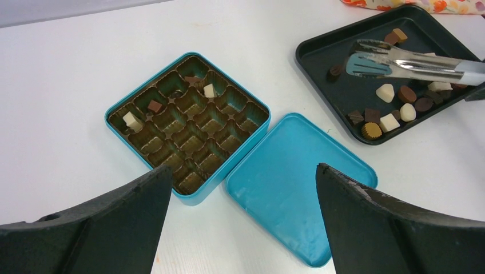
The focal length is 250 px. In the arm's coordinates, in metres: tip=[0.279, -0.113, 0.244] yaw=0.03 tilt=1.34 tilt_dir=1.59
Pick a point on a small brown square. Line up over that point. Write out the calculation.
Small brown square: pixel (155, 105)
Going straight down, the gripper lands at: (237, 221)
Error right in the picture: about -0.127 m
Error up in the picture: about 0.164 m
Picture right, in the arm's axes = (cos(yaw), sin(yaw)) = (cos(0.03), sin(0.03)) = (1.000, 0.030)
Picture up, in the arm's axes = (-sin(yaw), cos(yaw)) = (-0.030, 1.000)
Move = error right * picture right + error up * picture up = -0.127 * (1.000, 0.030) + 0.164 * (-0.030, 1.000) = (-0.132, 0.160) m
New position = tip + move = (0.279, -0.113) + (-0.132, 0.160) = (0.147, 0.047) m
Length of the move = sqrt((-0.132)^2 + 0.160^2) = 0.207 m
Already lined up (within 0.02 m)? 0.207 >= 0.02, so no
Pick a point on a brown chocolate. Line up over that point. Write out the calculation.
Brown chocolate: pixel (406, 95)
Going straight down, the gripper lands at: (237, 221)
Error right in the picture: about 0.310 m
Error up in the picture: about 0.218 m
Picture right, in the arm's axes = (cos(yaw), sin(yaw)) = (cos(0.03), sin(0.03)) = (1.000, 0.030)
Picture up, in the arm's axes = (-sin(yaw), cos(yaw)) = (-0.030, 1.000)
Move = error right * picture right + error up * picture up = 0.310 * (1.000, 0.030) + 0.218 * (-0.030, 1.000) = (0.303, 0.227) m
New position = tip + move = (0.279, -0.113) + (0.303, 0.227) = (0.582, 0.114) m
Length of the move = sqrt(0.303^2 + 0.227^2) = 0.379 m
Already lined up (within 0.02 m)? 0.379 >= 0.02, so no
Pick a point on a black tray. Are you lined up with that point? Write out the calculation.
Black tray: pixel (322, 52)
Going straight down, the gripper lands at: (237, 221)
Error right in the picture: about 0.170 m
Error up in the picture: about 0.327 m
Picture right, in the arm's axes = (cos(yaw), sin(yaw)) = (cos(0.03), sin(0.03)) = (1.000, 0.030)
Picture up, in the arm's axes = (-sin(yaw), cos(yaw)) = (-0.030, 1.000)
Move = error right * picture right + error up * picture up = 0.170 * (1.000, 0.030) + 0.327 * (-0.030, 1.000) = (0.160, 0.332) m
New position = tip + move = (0.279, -0.113) + (0.160, 0.332) = (0.439, 0.219) m
Length of the move = sqrt(0.160^2 + 0.332^2) = 0.369 m
Lined up (within 0.02 m)? 0.369 >= 0.02, so no
